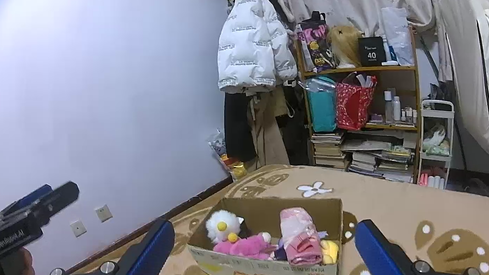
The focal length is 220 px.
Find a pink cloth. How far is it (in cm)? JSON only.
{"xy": [301, 241], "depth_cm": 24.9}
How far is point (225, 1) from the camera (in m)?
1.373
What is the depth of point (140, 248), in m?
0.076
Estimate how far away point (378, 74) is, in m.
1.030
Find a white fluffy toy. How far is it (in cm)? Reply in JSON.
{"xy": [222, 223], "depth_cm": 33.8}
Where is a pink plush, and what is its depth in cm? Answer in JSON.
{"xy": [253, 247], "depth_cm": 31.3}
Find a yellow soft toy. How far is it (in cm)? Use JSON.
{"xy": [330, 249], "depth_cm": 29.2}
